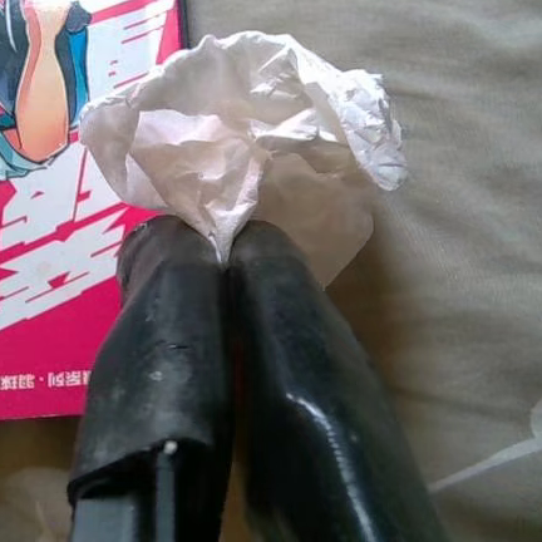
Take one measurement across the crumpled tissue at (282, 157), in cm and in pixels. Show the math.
Real size ≈ 6.0 cm
Opposite edges: (145, 78), (369, 207)
Size in pixels = √((369 - 145)² + (207 - 78)²) = 258 px
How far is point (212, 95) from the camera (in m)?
0.108
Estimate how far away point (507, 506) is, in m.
0.127
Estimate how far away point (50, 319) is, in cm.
11.9
